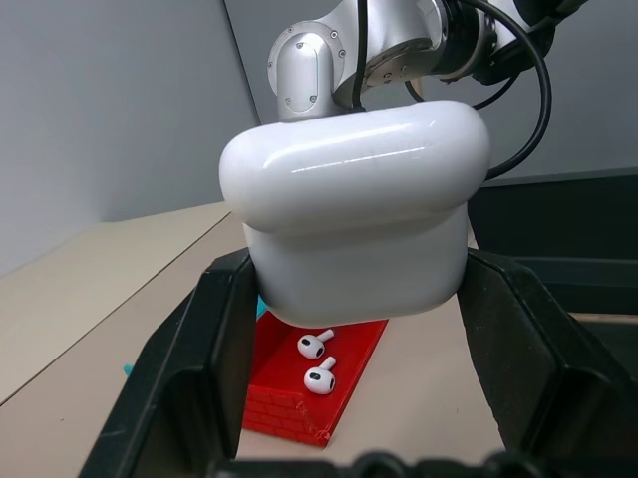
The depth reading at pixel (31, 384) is 325 millimeters.
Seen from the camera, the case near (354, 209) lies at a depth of 72 millimeters.
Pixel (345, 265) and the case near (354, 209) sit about 17 millimeters from each other.
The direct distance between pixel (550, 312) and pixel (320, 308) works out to 46 millimeters.
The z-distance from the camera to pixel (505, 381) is 71 millimeters.
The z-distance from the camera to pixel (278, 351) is 278 millimeters.
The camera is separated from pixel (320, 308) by 90 millimeters.
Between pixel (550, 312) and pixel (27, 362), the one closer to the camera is pixel (550, 312).
